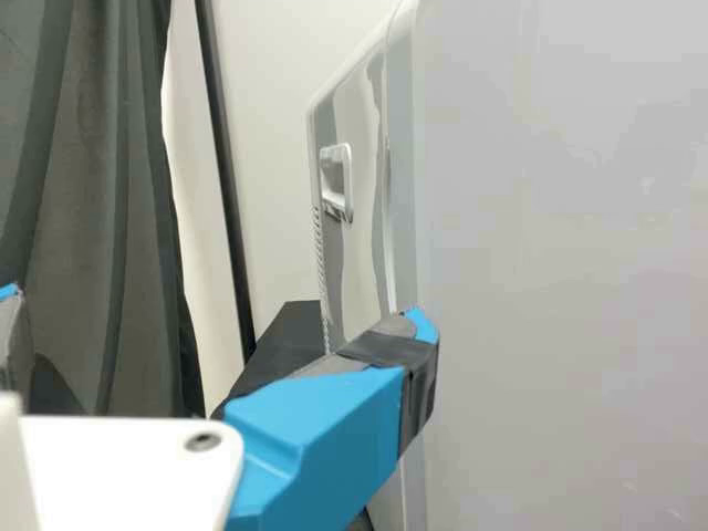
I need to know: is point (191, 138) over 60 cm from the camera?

Yes

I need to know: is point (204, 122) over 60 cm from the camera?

Yes

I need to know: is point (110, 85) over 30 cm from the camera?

Yes

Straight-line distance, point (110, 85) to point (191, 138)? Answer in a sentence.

The Euclidean distance from point (110, 85) to point (191, 138) measures 25 cm.

